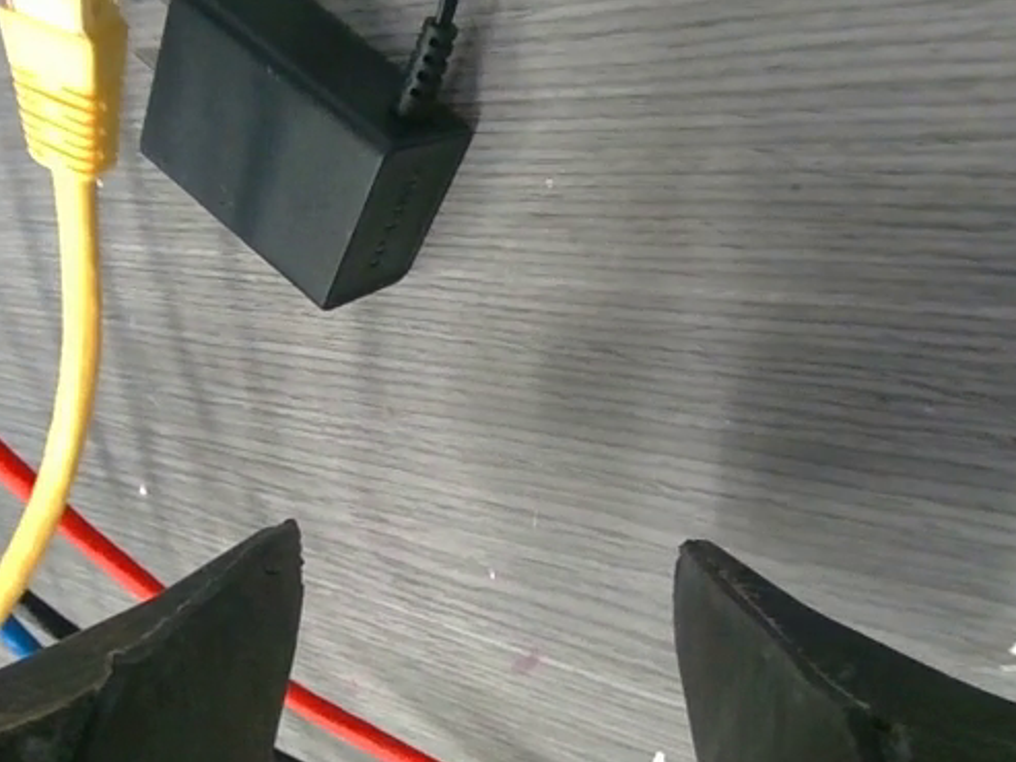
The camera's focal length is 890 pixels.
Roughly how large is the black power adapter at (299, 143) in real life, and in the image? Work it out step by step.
True size ≈ 5.5 cm
Opposite edges: (148, 105), (450, 181)
Size in pixels = √((450 - 148)² + (181 - 105)²) = 311 px
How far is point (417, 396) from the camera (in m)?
0.185
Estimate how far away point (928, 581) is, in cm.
14.4
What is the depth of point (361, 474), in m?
0.203
